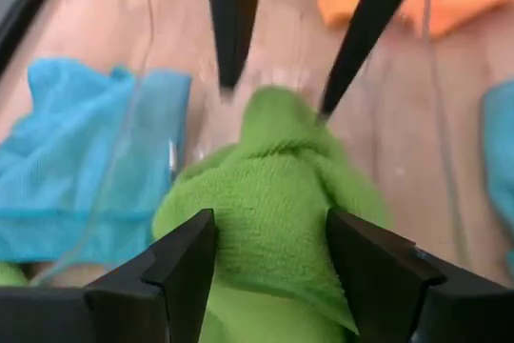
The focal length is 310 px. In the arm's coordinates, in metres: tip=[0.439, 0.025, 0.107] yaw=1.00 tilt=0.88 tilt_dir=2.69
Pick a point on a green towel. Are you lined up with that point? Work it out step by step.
Green towel: at (268, 191)
Spot straight below the gripper: (271, 228)
Gap right in the image ~ 0.000 m
Gap up in the image ~ 0.012 m
Image right, in the arm's axes = (cos(yaw), sin(yaw)) = (cos(1.00), sin(1.00)) = (0.540, 0.841)
Image up, in the arm's axes = (-sin(yaw), cos(yaw)) = (-0.841, 0.540)
Move = gap right * image right + gap up * image up = 0.000 * (0.540, 0.841) + 0.012 * (-0.841, 0.540) = (-0.010, 0.006) m
New position = tip + move = (0.439, 0.025) + (-0.010, 0.006) = (0.429, 0.031) m
Length of the move = sqrt((-0.010)**2 + 0.006**2) = 0.012 m
Lined up (within 0.02 m)? 0.012 < 0.02, so yes
